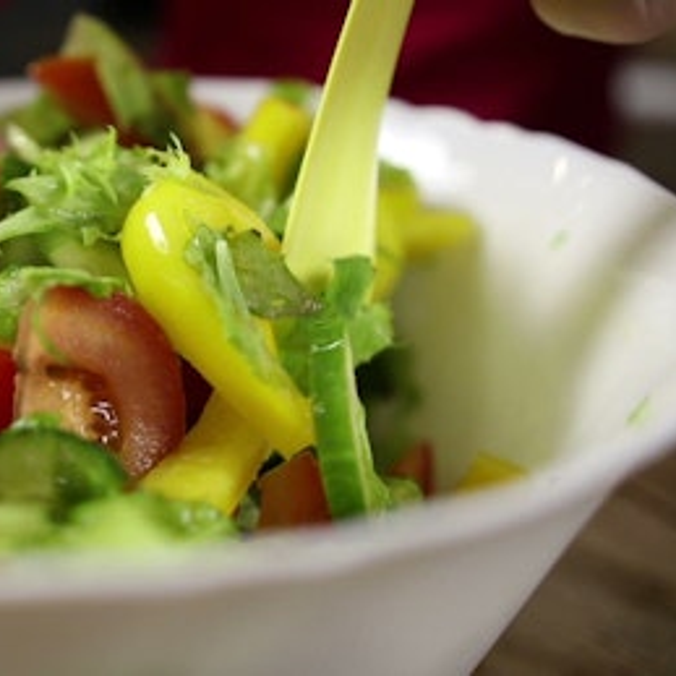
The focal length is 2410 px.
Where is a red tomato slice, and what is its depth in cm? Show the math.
Pixel: (105, 371)
Endpoints: (30, 306), (178, 439)
Span in pixels = √((178 - 30)² + (439 - 306)²) = 199 px
True span ≈ 4.2 cm
Distance from the camera = focal length × true span / span in pixels = 2410 × 4.2 / 199 = 50.9 cm
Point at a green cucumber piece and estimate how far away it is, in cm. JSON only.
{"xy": [40, 468], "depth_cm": 46.6}
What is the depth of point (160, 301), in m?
0.505
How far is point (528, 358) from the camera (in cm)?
59.3
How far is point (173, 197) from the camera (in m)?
0.517
